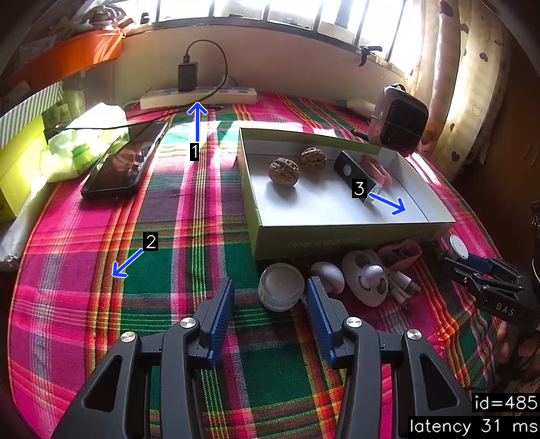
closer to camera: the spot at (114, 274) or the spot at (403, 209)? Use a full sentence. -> Comparing the spot at (114, 274) and the spot at (403, 209), the smaller distance from the camera belongs to the spot at (114, 274).
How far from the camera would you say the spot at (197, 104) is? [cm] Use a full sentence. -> In camera coordinates, the spot at (197, 104) has a depth of 35.3 centimeters.
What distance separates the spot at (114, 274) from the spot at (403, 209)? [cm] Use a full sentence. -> Measured point to point, the spot at (114, 274) and the spot at (403, 209) are 30.7 centimeters apart.
